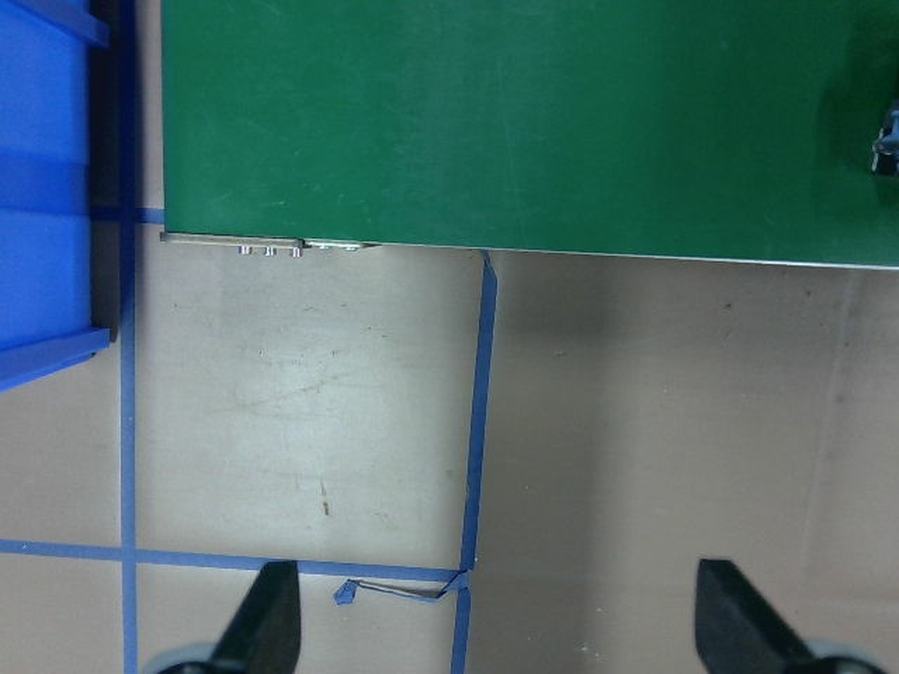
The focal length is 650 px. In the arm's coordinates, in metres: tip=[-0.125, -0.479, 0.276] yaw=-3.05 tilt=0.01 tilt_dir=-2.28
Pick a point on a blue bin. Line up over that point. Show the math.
Blue bin: at (48, 336)
Spot straight below the gripper: (471, 380)
Offset right in the picture ≈ -0.250 m
Offset up in the picture ≈ 0.041 m
Picture right, in the arm's axes = (cos(yaw), sin(yaw)) = (cos(-3.05), sin(-3.05)) = (-0.996, -0.091)
Picture up, in the arm's axes = (-sin(yaw), cos(yaw)) = (0.091, -0.996)
Move = offset right × picture right + offset up × picture up = -0.250 × (-0.996, -0.091) + 0.041 × (0.091, -0.996) = (0.253, -0.018) m
Target = tip + move = (-0.125, -0.479) + (0.253, -0.018) = (0.128, -0.497) m
Distance to move = √(0.253² + (-0.018)²) = 0.254 m
Lined up before the move (within 0.02 m)? 0.254 ≥ 0.02, so no
